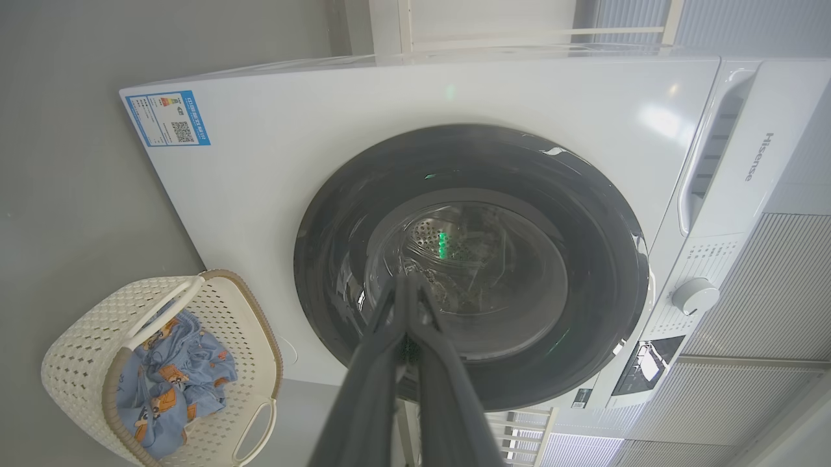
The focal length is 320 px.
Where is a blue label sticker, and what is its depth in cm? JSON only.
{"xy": [165, 111], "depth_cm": 37.8}
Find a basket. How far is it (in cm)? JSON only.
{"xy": [87, 355], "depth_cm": 30.7}
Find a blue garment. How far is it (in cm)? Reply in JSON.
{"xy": [177, 371], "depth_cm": 42.6}
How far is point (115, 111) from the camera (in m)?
0.392
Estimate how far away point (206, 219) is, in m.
0.459
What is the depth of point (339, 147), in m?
0.368
